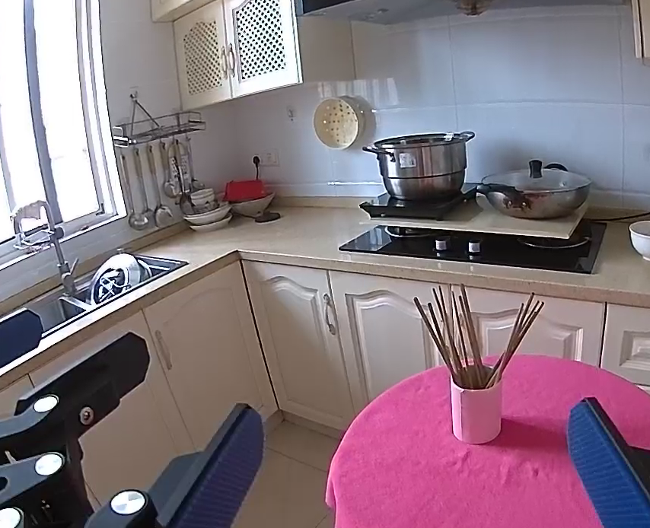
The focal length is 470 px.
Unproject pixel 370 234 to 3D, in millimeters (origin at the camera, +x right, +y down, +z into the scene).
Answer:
(149, -97, 1543)

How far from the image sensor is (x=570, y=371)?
2.601 feet

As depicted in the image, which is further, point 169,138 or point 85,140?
point 169,138

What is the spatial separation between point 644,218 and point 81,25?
2.304 metres

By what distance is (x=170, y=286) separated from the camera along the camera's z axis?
4.735ft

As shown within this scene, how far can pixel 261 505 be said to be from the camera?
148.6cm

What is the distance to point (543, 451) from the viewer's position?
2.046 feet

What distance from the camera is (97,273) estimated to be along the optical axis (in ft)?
5.098

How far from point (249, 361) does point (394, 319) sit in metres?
0.672

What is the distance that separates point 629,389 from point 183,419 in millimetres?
1358

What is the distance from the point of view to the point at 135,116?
184.7cm

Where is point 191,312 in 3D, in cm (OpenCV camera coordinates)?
(-44.8, 15.5, 151.4)

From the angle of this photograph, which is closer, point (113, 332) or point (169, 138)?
point (113, 332)

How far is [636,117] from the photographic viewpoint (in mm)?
1171

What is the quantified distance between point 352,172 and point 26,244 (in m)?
1.354

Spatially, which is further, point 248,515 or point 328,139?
point 328,139

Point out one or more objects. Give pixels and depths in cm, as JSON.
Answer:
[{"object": "cup", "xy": [476, 415], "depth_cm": 66.1}]

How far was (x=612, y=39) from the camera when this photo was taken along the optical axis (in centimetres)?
113.3
